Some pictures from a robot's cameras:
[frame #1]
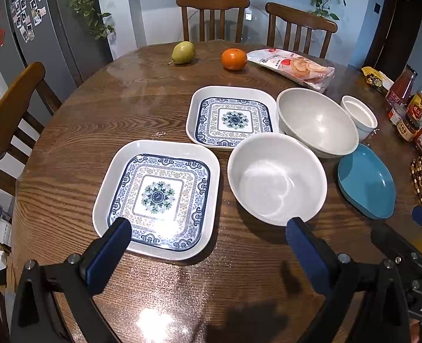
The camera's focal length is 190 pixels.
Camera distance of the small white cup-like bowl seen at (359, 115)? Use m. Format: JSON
{"estimate_m": 0.267}
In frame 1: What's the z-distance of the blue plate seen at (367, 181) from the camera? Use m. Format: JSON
{"estimate_m": 0.233}
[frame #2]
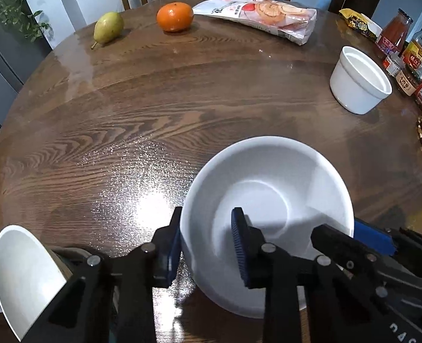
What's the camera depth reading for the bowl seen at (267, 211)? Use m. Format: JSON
{"estimate_m": 0.145}
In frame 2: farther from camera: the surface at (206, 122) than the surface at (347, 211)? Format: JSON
{"estimate": true}
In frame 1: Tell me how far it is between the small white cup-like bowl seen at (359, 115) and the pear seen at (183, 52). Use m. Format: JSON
{"estimate_m": 0.421}
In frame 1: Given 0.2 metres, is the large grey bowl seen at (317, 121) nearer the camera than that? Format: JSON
{"estimate": false}
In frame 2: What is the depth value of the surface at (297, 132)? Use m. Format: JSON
{"estimate_m": 0.177}
